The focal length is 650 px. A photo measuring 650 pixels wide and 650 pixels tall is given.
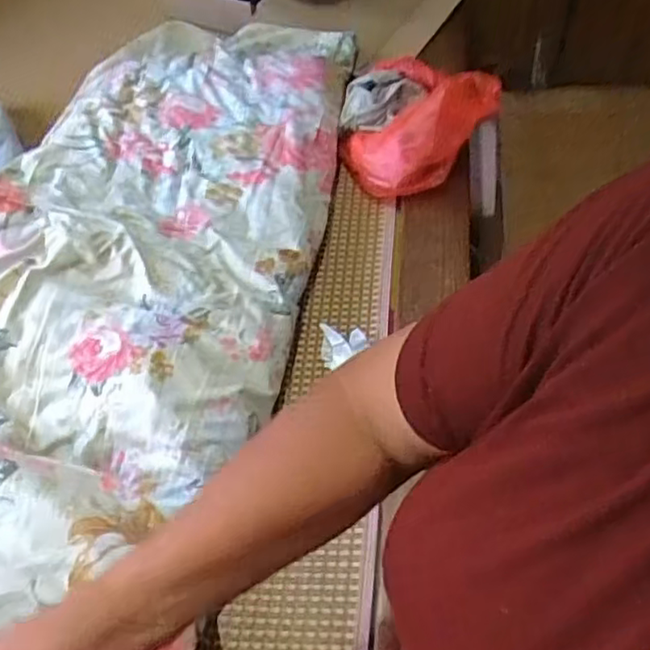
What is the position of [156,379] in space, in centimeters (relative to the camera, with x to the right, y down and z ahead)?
(-20.2, 6.5, 77.1)

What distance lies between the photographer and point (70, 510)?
25.28 inches

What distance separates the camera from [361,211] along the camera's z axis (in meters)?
1.019

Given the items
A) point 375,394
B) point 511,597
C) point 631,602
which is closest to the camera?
point 631,602

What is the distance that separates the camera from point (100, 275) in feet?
2.788

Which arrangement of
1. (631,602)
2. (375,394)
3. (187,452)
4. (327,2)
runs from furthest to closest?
(327,2)
(187,452)
(375,394)
(631,602)

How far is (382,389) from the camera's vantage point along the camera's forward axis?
0.382 metres

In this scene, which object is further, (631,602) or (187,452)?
(187,452)

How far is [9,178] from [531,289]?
0.881 m

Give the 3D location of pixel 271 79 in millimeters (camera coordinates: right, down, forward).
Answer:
(-93, -427, 1123)

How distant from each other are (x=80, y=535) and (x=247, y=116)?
0.685 m

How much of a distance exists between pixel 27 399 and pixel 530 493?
67.6 centimetres

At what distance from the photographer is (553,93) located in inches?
79.20

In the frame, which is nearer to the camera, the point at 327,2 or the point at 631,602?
the point at 631,602

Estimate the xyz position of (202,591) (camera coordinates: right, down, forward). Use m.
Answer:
(-0.073, 0.159, 0.387)

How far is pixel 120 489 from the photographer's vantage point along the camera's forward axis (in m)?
0.730

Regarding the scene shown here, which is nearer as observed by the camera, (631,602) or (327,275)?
(631,602)

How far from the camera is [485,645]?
0.869 ft

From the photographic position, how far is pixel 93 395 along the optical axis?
768 mm

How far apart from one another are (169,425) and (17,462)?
160 millimetres

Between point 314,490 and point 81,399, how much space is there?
0.475m

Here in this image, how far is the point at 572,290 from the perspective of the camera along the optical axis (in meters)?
0.265

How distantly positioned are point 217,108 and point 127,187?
21.5 centimetres
